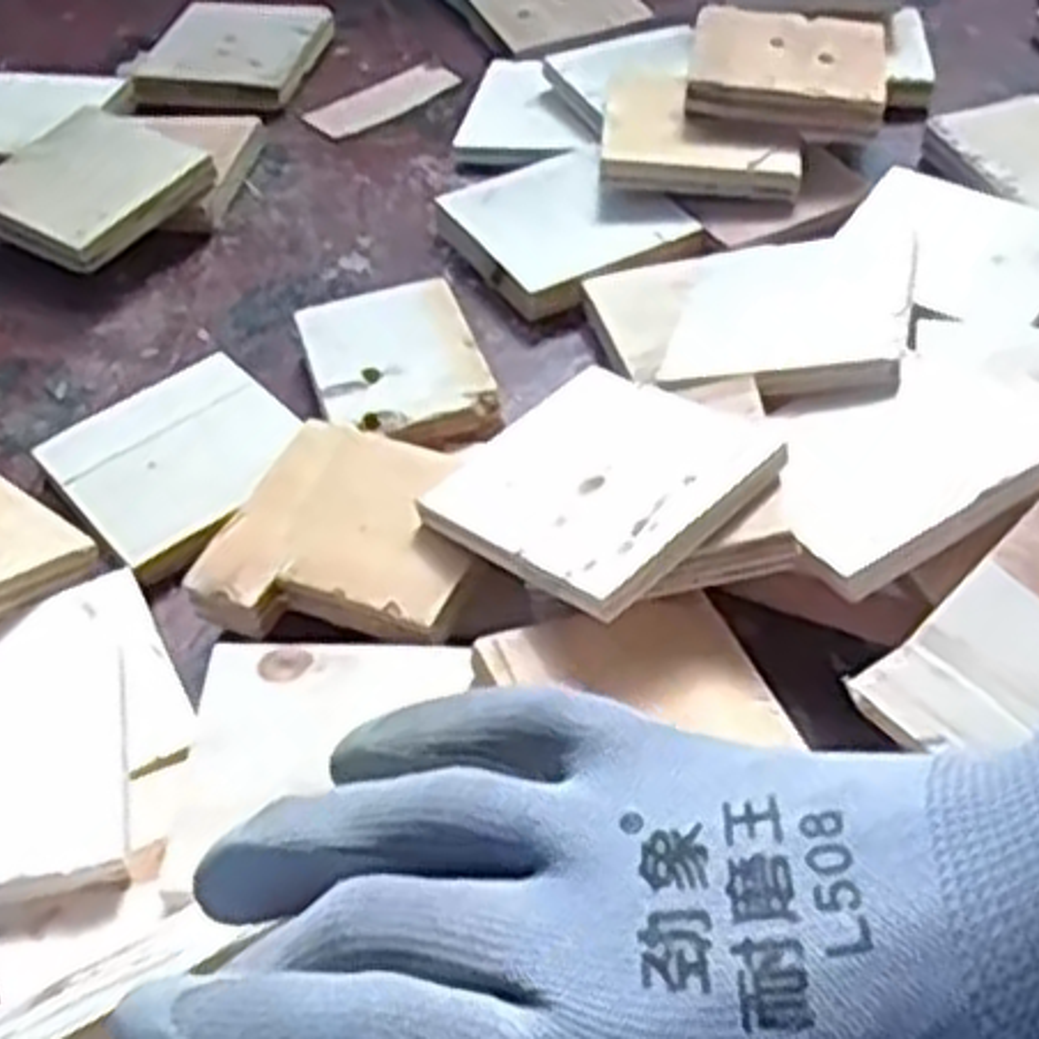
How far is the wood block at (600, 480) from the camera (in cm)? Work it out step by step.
Edges: (416, 505), (786, 447)
Real size ≈ 12.6 cm
Size in the image = √((786 − 416)² + (505 − 447)²) = 375 px
Focal length ≈ 1400 px
Depth = focal length × real size / size in the image = 1400 × 12.6 / 375 = 47.0 cm
